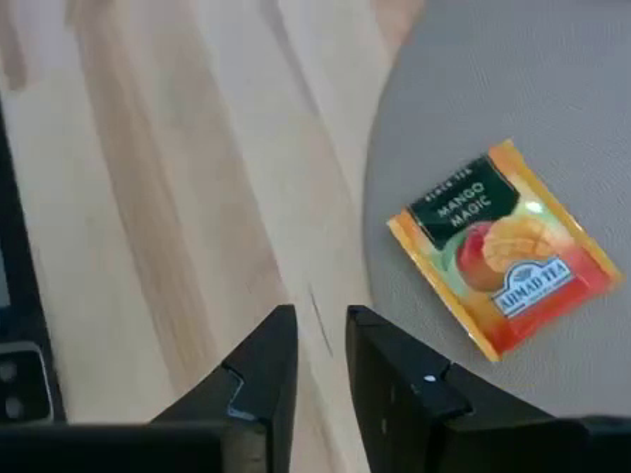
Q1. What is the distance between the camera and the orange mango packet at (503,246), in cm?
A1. 20

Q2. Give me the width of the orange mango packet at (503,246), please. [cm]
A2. 6

